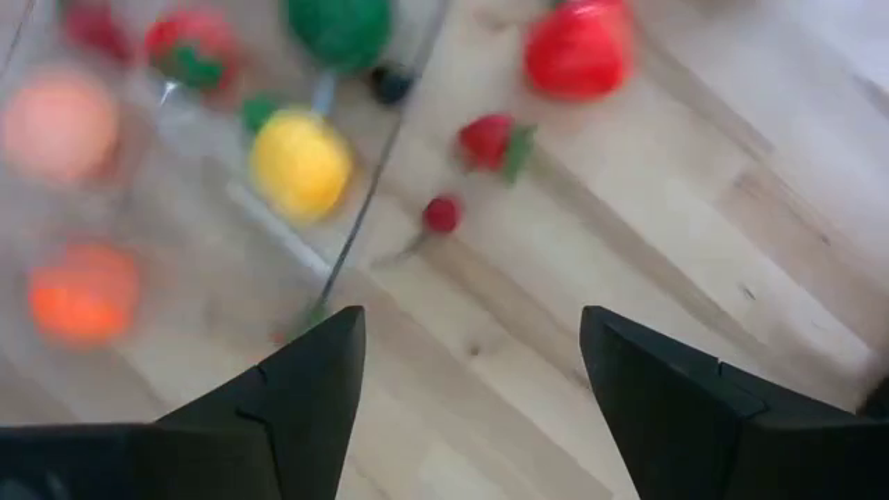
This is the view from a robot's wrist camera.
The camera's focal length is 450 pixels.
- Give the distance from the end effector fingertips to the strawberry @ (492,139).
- 0.168 meters
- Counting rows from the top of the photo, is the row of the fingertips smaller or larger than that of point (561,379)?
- smaller
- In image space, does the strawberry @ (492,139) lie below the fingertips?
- no
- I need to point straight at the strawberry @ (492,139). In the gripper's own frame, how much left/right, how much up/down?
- right 0.017 meters; up 0.024 meters
